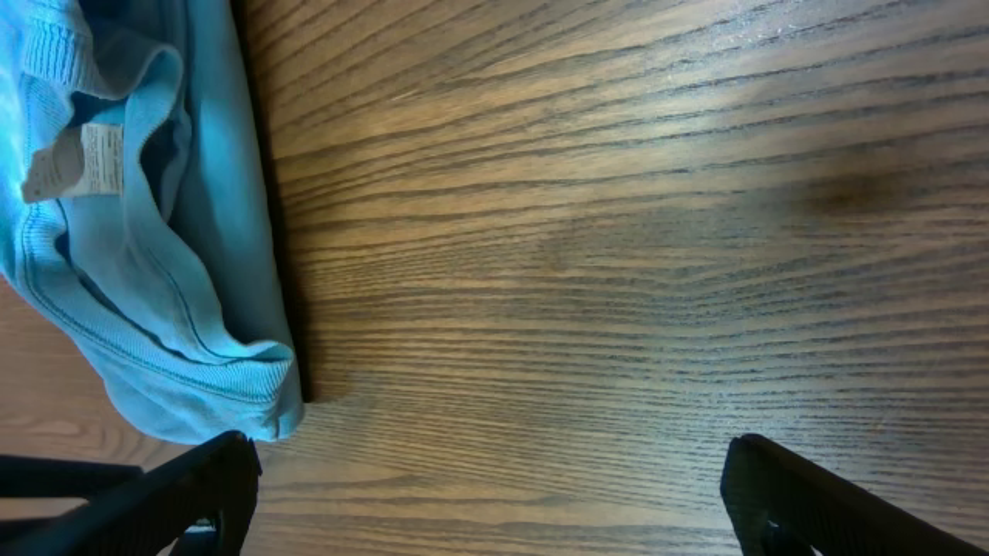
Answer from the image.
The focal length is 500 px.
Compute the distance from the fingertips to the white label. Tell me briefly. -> I'd put it at 19.3 cm.
